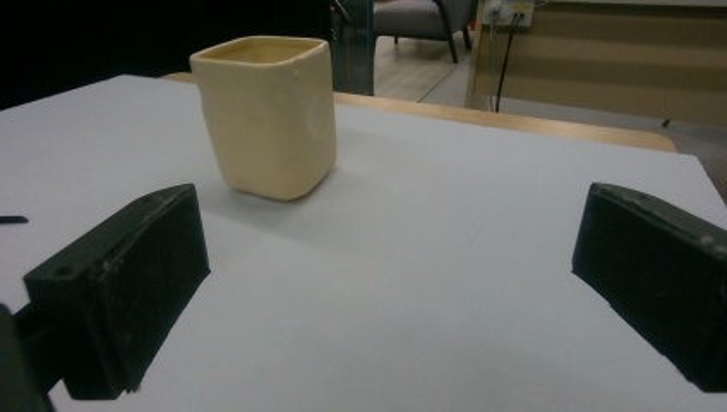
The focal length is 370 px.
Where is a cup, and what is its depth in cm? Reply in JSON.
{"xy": [263, 78], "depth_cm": 24.3}
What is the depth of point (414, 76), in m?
3.000
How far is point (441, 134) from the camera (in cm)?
41.2
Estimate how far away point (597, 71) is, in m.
1.355
